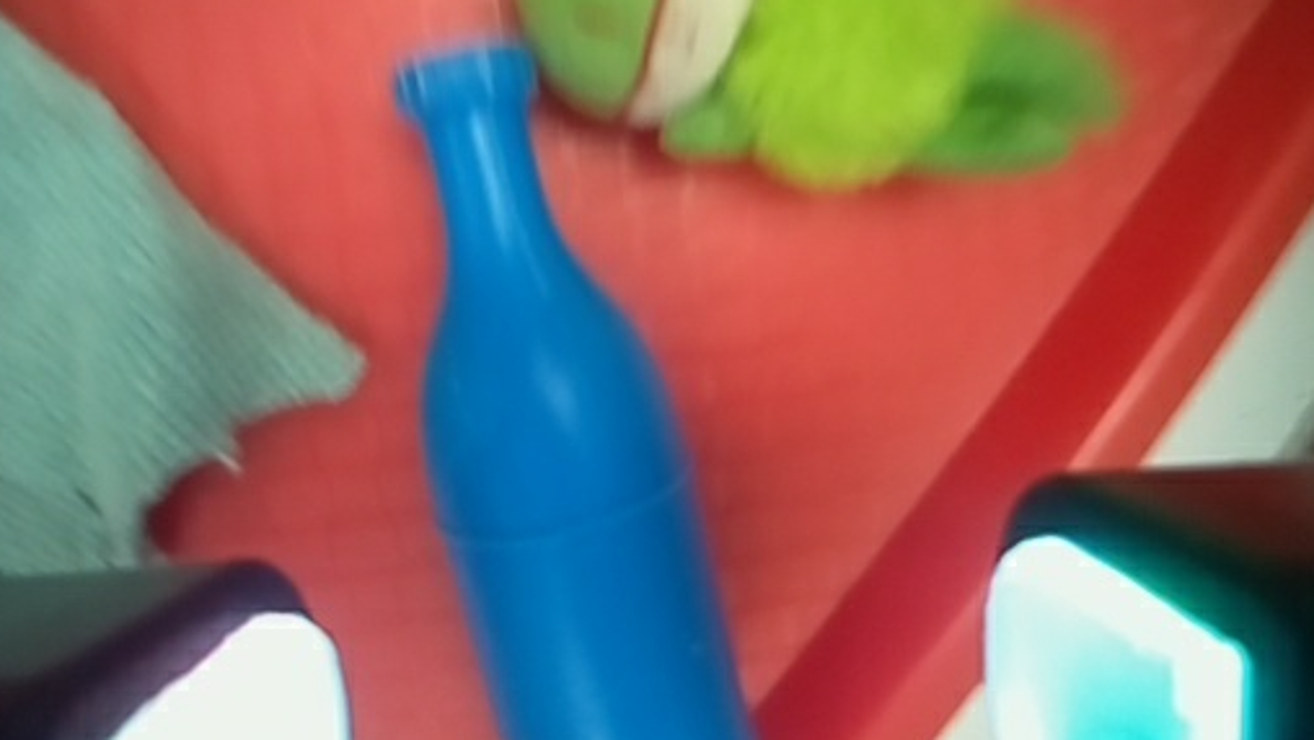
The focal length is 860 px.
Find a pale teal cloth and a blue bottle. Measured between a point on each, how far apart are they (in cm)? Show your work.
Pale teal cloth: at (81, 345), depth ≈ 11.0 cm
Blue bottle: at (560, 464), depth ≈ 9.8 cm
Difference across the image ≈ 6.7 cm
Depth difference = 11.0 - 9.8 = 1.2 cm
Straight-line distance = √(difference across the image² + depth difference²) = √(6.7² + 1.2²) = 6.8 cm
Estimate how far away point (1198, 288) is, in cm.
12.4
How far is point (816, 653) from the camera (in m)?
0.13
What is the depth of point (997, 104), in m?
0.10
